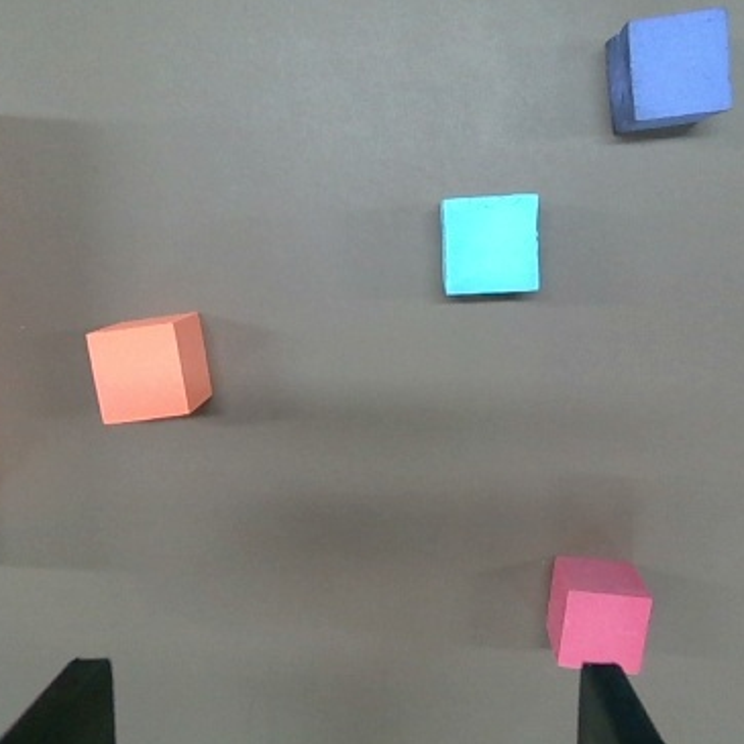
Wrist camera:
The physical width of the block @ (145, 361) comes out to 7.7 cm.
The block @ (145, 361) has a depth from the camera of 51.7 cm.
